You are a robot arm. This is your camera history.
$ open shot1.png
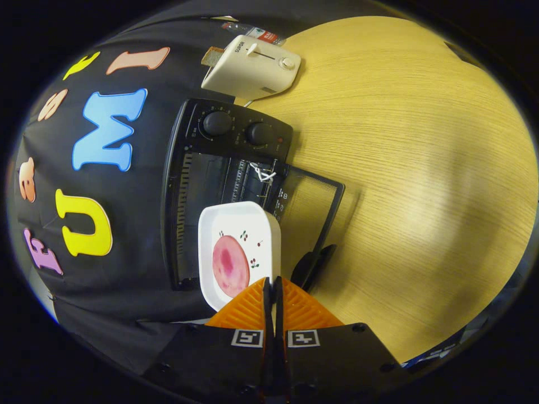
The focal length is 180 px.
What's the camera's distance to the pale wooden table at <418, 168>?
Its depth is about 13.7 centimeters.

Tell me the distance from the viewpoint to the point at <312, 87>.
Approximately 26.1 centimeters.

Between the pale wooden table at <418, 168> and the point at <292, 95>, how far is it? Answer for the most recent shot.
Just about 28.5 centimeters.

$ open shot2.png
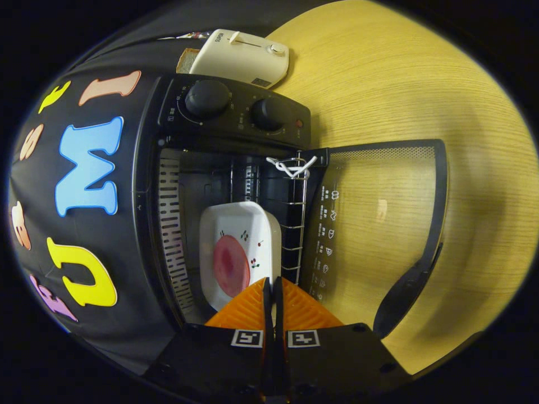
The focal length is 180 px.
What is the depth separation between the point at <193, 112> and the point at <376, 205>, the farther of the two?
Something like 3.3 centimeters.

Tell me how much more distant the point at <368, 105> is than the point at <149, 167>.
by 3.3 centimeters

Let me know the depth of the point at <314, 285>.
19.7 centimeters, roughly.

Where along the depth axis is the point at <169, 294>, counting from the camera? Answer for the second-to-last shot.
Roughly 66.7 centimeters from the viewpoint.

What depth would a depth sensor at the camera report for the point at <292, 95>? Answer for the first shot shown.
I'd estimate 30.1 centimeters.

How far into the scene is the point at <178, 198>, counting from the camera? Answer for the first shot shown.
Roughly 23.3 centimeters.

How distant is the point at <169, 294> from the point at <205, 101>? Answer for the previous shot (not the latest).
About 91.3 centimeters, straight-line.

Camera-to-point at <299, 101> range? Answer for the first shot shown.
Its depth is about 28.7 centimeters.

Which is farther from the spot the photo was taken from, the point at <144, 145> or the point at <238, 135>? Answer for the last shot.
The point at <238, 135> is farther.

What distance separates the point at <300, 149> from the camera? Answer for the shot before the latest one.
28.1 centimeters from the camera.

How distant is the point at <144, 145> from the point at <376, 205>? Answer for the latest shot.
Approximately 20.4 centimeters.

